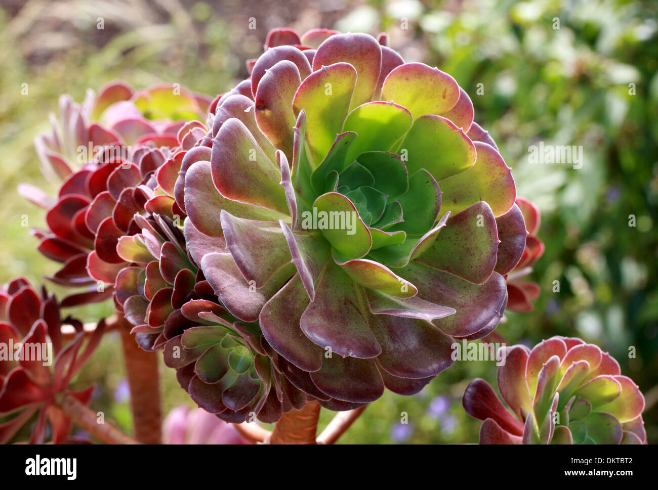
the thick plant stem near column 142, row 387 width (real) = 1.9 cm
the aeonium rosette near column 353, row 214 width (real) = 17.8 cm
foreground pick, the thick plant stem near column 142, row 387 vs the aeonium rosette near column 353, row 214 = the aeonium rosette
